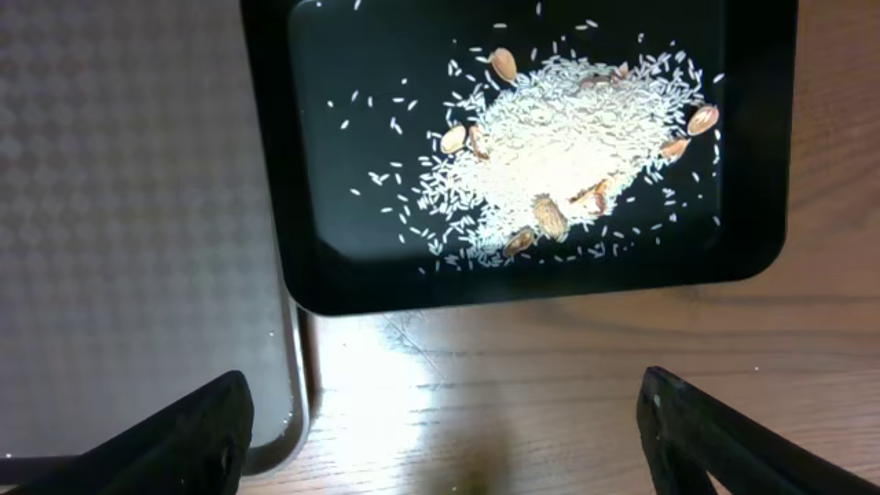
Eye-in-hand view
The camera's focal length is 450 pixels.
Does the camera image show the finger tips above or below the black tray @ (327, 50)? In the camera image, the finger tips are below the black tray @ (327, 50).
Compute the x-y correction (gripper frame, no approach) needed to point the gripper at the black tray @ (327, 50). Move the gripper 6.4cm left and 6.7cm up.
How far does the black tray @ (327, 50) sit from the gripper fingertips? That's about 22.7cm.
